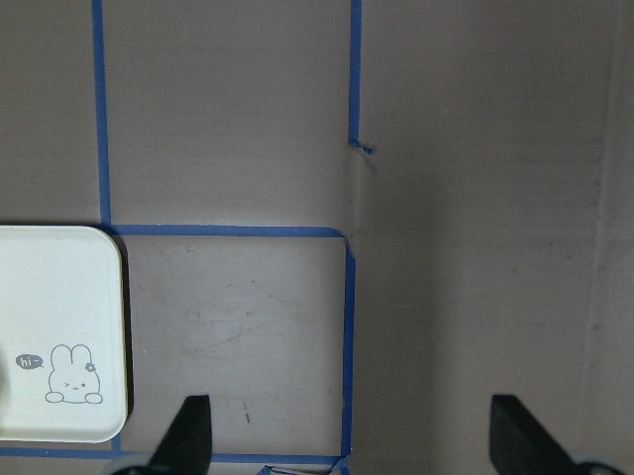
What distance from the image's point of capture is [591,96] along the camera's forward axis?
0.429 metres

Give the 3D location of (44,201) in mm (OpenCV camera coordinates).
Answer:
(-270, -37, 450)

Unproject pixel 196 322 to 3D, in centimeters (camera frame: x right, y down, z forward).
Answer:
(-12.4, 8.4, 46.4)

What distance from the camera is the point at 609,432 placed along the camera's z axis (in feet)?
1.551

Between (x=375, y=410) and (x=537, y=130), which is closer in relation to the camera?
(x=537, y=130)

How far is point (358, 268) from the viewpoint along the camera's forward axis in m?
0.454

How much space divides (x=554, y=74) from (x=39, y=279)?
536mm

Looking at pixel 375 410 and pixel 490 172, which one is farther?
pixel 375 410

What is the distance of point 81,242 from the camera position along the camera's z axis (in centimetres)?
45.2

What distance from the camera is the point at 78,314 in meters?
0.463

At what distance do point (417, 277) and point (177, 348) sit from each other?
0.828ft

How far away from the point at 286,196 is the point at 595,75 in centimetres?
31.0

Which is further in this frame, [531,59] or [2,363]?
[2,363]

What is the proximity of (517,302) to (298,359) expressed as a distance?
0.226 m

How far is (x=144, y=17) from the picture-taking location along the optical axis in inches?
16.74

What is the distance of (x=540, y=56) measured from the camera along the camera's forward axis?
1.392 feet

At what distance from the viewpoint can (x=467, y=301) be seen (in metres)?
0.456

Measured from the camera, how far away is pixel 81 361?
1.540ft

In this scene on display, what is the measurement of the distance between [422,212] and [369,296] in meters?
0.097

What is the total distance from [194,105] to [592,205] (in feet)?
1.290

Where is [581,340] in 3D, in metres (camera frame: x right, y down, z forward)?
(0.263, 0.102, 0.460)
